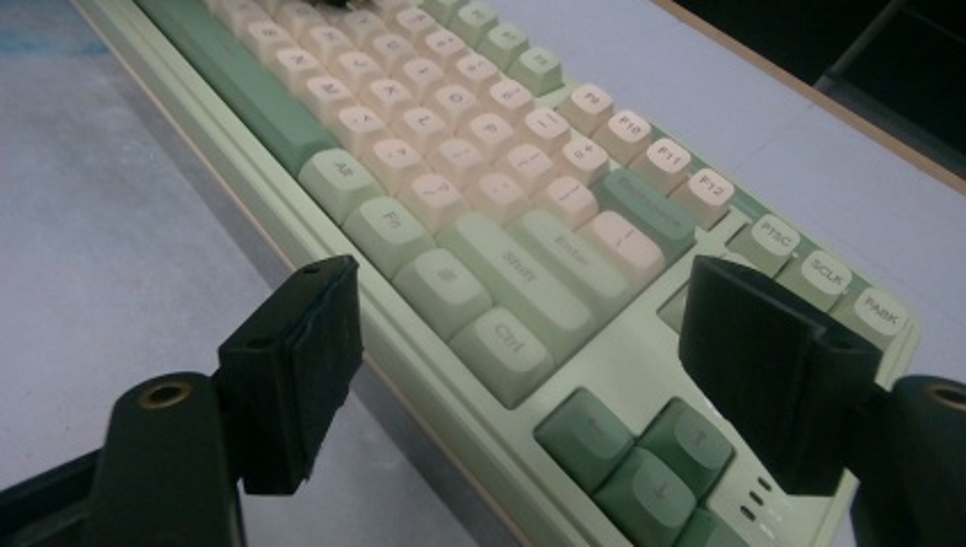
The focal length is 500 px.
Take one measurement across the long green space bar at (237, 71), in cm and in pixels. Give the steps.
Actual span ≈ 1.7 cm
Endpoints: (217, 91), (253, 57)
Span in the image = √((253 - 217)² + (91 - 57)²) = 50 px
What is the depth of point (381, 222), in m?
0.138
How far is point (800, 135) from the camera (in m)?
0.316
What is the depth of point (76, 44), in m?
0.193
